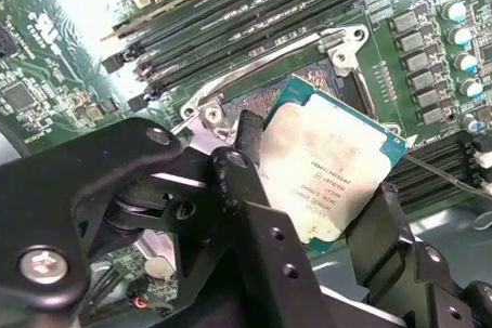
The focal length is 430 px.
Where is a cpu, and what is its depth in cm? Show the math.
Position in the image: (337, 162)
Edges: (262, 135), (369, 199)
Size in the image = sqrt((369 - 262)^2 + (199 - 135)^2) = 125 px
Real size ≈ 4.2 cm
Depth = focal length * real size / size in the image = 430 * 4.2 / 125 = 14.4 cm
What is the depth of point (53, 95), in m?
0.22
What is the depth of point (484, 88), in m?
0.23
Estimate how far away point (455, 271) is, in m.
0.23
